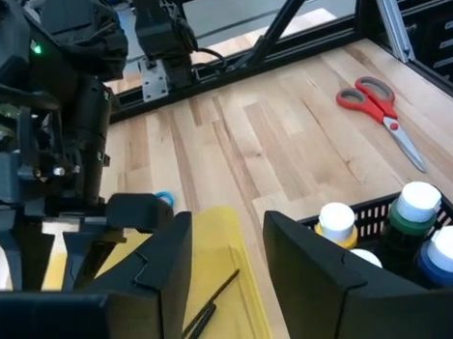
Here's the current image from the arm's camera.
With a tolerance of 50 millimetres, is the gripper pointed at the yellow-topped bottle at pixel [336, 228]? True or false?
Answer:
False.
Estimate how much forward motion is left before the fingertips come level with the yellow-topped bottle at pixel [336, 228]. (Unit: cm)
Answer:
12.1 centimetres.
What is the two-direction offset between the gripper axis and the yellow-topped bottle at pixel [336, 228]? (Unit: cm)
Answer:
9.8 centimetres to the right; 7.5 centimetres down.
